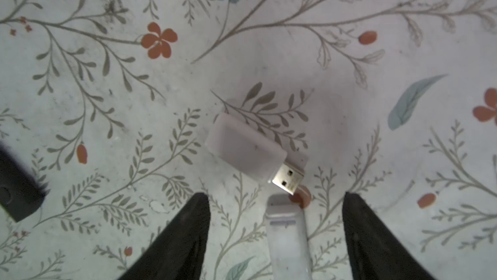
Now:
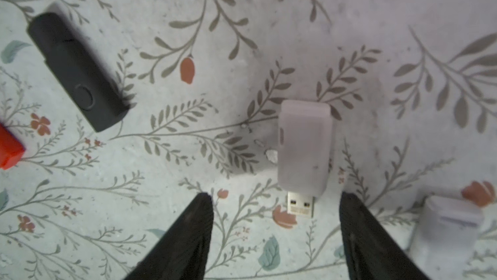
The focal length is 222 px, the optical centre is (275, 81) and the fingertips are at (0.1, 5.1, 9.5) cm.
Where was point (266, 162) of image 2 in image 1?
[152, 213]
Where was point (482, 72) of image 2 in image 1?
[263, 108]
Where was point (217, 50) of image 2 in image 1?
[99, 133]
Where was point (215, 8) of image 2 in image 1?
[92, 105]
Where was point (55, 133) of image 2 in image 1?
out of view
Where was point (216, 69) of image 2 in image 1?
[101, 148]
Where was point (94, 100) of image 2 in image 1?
[12, 195]
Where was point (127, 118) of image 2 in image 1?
[44, 204]
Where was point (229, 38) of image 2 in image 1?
[104, 123]
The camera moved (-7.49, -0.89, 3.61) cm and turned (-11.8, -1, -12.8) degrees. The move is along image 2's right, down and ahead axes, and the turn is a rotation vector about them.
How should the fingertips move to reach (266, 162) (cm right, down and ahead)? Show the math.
Same point in image 1: (152, 213)
Lens distortion: small
Without the rotation = (152, 213) rotated by (11.8, 1, 12.8) degrees = (148, 130)
Disparity in x = 148 - 266 = -118 px
Pixels from centre = 148 - 275 = -127 px
Depth = (focal length * move right - pixels from centre * move ahead) / disparity = (222 * (-7.49) - (-127) * 3.61) / (-118) = (-1662.78 - (-458.47)) / (-118) = -1204.31 / (-118) = 10.2 cm
Right of the camera ~ -0.4 cm
Down from the camera ~ 3.5 cm
Offset = (right, down, depth) - fingertips = (-0.4, 3.5, 10.2) - (0.1, 5.1, 9.5) = (-0.5, -1.6, 0.7) cm
Would the fingertips close on that exact spot? maybe
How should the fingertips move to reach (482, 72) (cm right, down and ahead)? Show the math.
Same point in image 1: (263, 108)
Lens distortion: small
Without the rotation = (263, 108) rotated by (11.8, 1, 12.8) degrees = (266, 60)
Disparity in x = 266 - 482 = -216 px
Pixels from centre = 266 - 275 = -9 px
Depth = (focal length * move right - pixels from centre * move ahead) / disparity = (222 * (-7.49) - (-9) * 3.61) / (-216) = (-1662.78 - (-32.49)) / (-216) = -1630.29 / (-216) = 7.5 cm
Right of the camera = (x - centre x) * depth / focal length = (482 - 275) * 7.5 / 222 = 7.0 cm
Down from the camera = (y - centre y) * depth / focal length = (72 - 81) * 7.5 / 222 = -0.3 cm
Offset = (right, down, depth) - fingertips = (7.0, -0.3, 7.5) - (0.1, 5.1, 9.5) = (6.9, -5.4, -2.0) cm
Would the fingertips close on that exact spot? no
